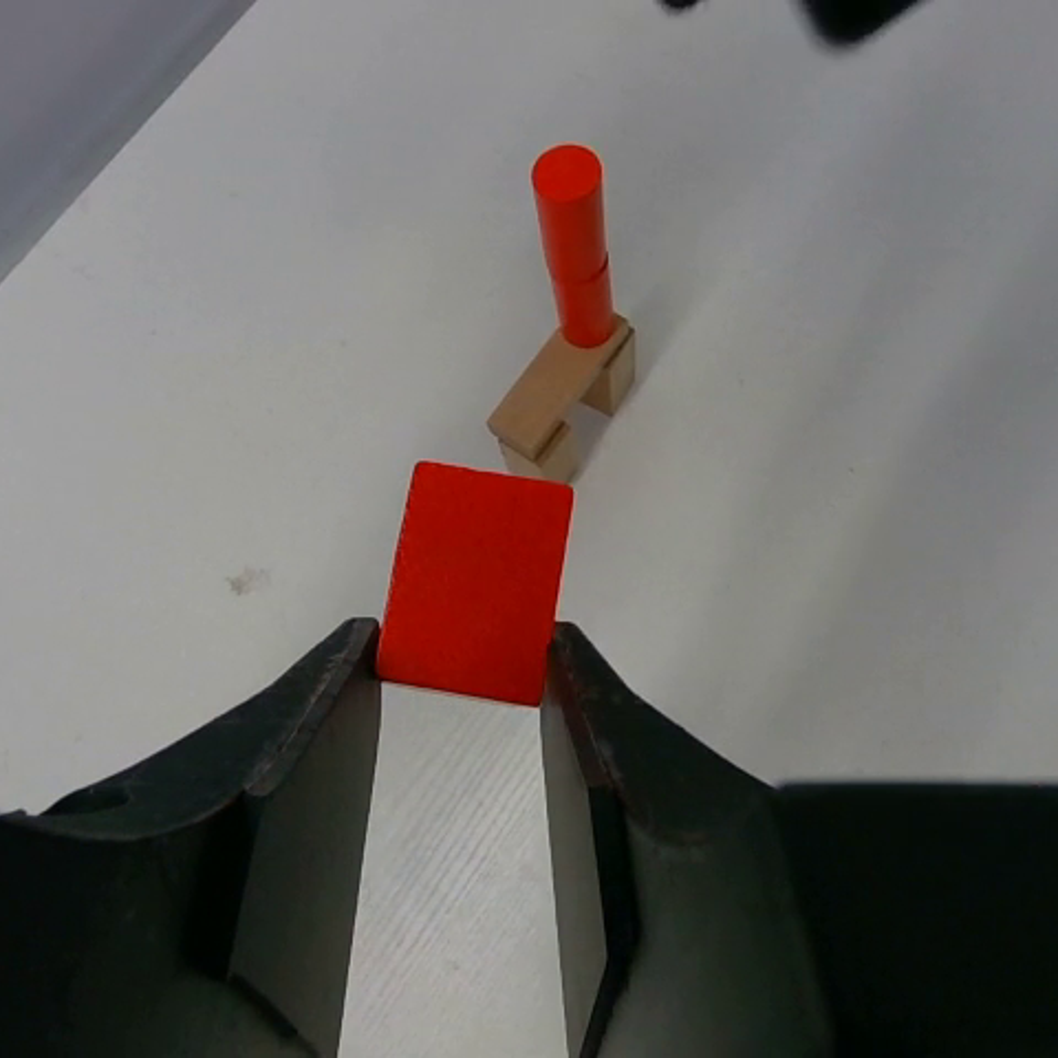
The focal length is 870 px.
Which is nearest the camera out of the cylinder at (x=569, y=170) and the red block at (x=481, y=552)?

The red block.

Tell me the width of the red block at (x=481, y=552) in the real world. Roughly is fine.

1in.

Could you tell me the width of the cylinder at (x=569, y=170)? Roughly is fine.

1in.

